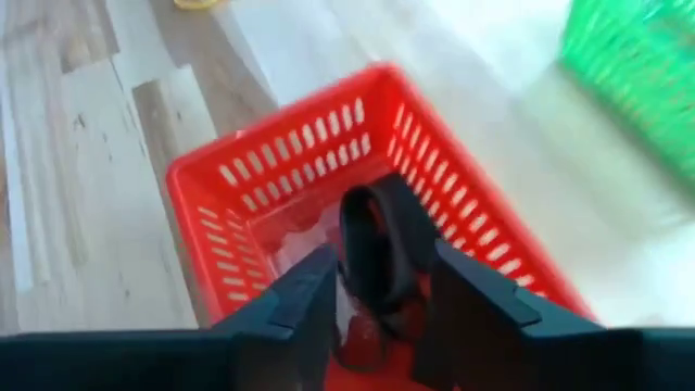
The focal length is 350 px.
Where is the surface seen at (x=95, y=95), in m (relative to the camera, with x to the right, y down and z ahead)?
(-0.182, -0.070, 0.245)

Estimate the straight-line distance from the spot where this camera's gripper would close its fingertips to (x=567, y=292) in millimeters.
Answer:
64

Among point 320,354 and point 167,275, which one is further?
point 167,275

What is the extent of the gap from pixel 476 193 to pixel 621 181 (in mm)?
111

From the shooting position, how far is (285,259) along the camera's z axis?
0.187 m

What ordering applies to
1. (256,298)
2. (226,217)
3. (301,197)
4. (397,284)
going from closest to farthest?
1. (256,298)
2. (397,284)
3. (226,217)
4. (301,197)

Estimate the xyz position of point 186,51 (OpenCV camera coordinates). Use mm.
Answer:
(-123, -105, 256)

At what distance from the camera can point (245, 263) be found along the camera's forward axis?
16.6 cm

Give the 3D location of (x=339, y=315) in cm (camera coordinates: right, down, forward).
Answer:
(-0.7, 5.8, 17.2)

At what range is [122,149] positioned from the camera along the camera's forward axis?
0.225m

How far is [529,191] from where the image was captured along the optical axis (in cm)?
19.4

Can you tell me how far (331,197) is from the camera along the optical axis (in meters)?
0.198

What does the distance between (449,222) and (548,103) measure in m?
0.113

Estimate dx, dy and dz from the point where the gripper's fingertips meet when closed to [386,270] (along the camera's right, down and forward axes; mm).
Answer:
(3, 14, 41)

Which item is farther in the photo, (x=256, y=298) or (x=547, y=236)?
(x=547, y=236)

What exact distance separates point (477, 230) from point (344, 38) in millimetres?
171

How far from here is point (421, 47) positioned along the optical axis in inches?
9.48

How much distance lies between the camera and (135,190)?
8.36 inches

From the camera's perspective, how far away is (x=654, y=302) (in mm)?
167

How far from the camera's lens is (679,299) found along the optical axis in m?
0.167

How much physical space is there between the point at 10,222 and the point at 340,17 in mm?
249

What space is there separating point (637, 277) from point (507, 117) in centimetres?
10.7

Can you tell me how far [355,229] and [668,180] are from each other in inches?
6.87

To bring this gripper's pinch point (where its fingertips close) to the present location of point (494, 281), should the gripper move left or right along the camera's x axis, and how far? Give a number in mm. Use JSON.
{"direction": "right", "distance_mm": 20}

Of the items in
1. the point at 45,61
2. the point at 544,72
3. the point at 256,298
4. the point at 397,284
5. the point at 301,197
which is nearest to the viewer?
the point at 256,298

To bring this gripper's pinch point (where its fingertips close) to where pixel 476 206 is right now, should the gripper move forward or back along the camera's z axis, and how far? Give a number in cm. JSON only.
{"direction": "forward", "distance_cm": 3.5}

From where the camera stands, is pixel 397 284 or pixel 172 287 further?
pixel 172 287
